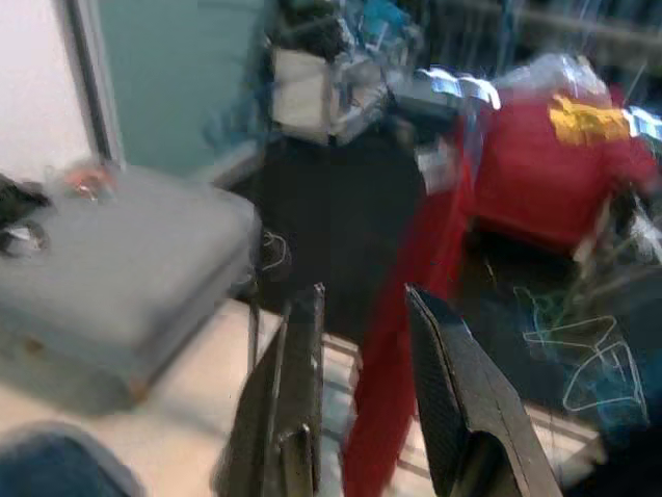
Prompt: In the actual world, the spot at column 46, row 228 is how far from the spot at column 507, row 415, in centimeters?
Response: 108.7 cm

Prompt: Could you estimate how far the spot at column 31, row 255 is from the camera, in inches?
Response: 33.8 in

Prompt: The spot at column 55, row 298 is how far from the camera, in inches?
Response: 31.6 in

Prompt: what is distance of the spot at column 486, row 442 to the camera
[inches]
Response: 2.7 in

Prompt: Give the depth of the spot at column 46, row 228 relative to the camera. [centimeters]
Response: 93.6 cm

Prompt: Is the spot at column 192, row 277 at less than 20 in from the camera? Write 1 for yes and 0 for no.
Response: 0

